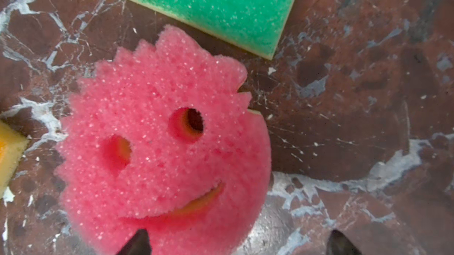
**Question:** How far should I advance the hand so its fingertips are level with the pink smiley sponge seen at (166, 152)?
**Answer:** 3.0 centimetres

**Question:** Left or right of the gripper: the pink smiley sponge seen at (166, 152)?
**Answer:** Left

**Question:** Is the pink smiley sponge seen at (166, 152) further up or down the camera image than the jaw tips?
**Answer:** Up

